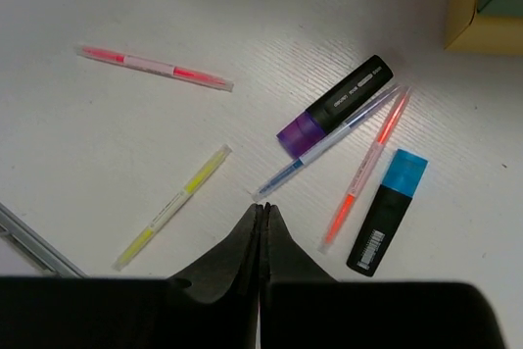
Operator: Determine the physical width of the blue highlighter @ (388,212). Answer in millimeters. Just the number.
Robot: 27
Operator: Let me know the depth of the blue pen @ (324,146). Answer in millimeters. Just the number.
Robot: 319
Operator: Taking depth into account, what's the distance between the orange pen @ (363,170) and the purple highlighter @ (338,115)? Answer in millimeters. Just the number.
Robot: 49
